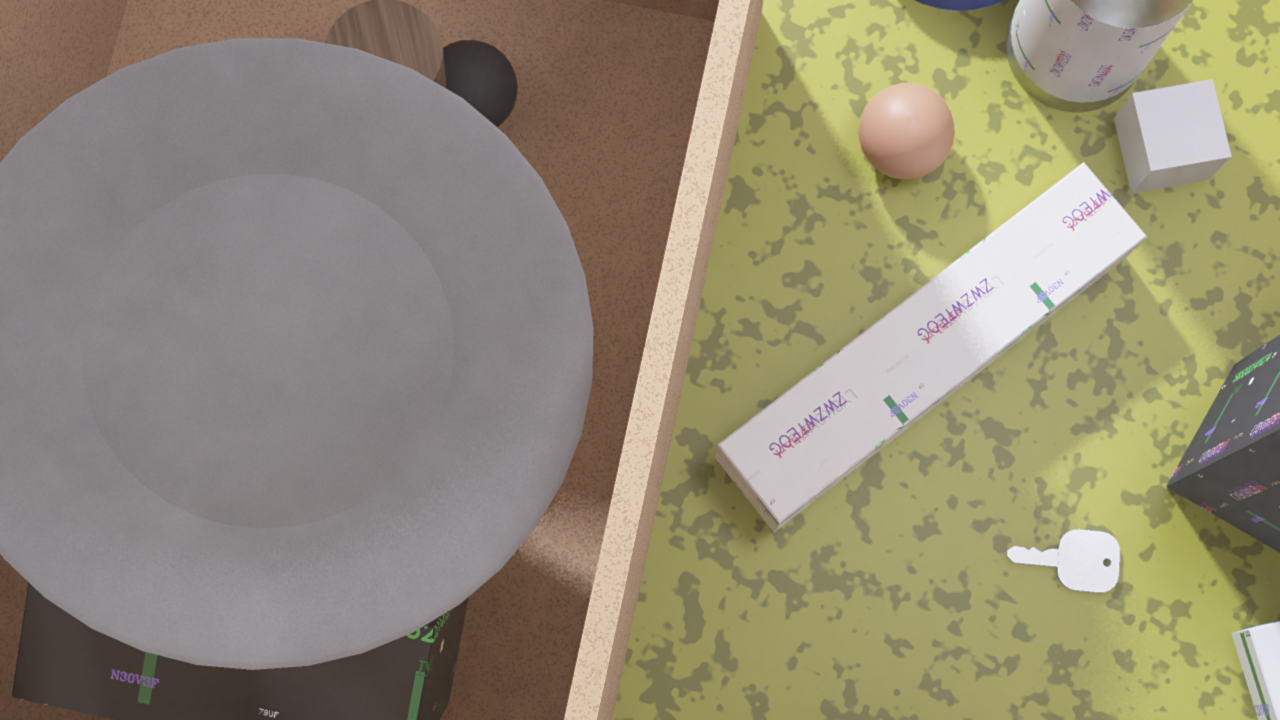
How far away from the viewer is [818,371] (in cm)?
84.7

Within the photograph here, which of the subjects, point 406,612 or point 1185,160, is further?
point 1185,160

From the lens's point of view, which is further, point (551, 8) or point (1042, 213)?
point (551, 8)

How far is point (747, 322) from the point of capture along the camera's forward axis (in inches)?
35.07

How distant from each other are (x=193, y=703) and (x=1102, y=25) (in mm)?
452

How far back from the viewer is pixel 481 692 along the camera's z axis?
33.73 inches

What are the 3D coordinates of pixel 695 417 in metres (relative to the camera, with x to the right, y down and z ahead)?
(0.025, 0.026, 0.882)

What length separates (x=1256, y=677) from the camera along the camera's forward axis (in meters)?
0.843

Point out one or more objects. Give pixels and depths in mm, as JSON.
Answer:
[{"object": "block", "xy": [1172, 136], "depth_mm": 869}, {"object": "key", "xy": [1077, 560], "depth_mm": 866}]

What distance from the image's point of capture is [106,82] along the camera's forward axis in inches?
25.16

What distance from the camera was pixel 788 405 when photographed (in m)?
0.844

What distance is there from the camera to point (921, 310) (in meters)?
0.851

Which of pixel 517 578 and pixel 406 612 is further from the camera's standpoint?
pixel 517 578

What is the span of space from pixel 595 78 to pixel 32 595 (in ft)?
1.118

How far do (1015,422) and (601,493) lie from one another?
18.7 centimetres

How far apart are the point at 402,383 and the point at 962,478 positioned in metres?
0.288

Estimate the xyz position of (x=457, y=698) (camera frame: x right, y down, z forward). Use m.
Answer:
(-0.079, 0.147, 0.856)

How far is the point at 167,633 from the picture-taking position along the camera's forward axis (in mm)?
694
